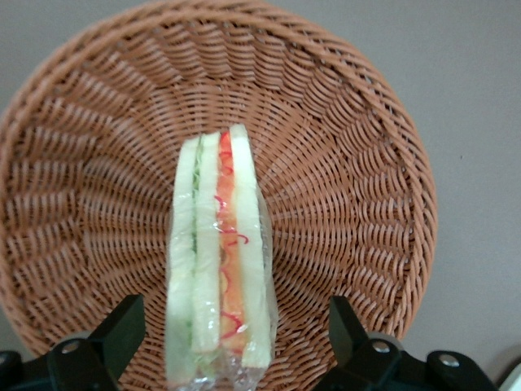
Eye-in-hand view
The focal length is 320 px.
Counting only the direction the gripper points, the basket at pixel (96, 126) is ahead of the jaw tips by 8.0 centimetres.
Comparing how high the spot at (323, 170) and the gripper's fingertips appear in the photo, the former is higher.
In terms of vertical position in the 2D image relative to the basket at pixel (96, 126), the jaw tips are further down.
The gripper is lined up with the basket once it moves 10.7 centimetres to the left and 9.3 centimetres up.
